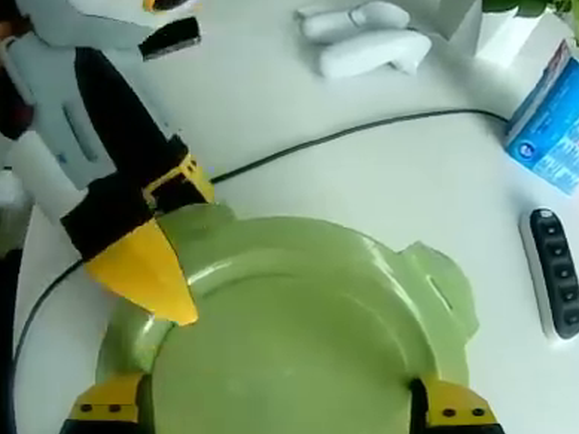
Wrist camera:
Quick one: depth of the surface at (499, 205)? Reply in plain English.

Depth: 23.7 cm.

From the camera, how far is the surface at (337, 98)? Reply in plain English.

28.7 cm.

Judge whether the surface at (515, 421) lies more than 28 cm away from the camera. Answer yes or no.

no

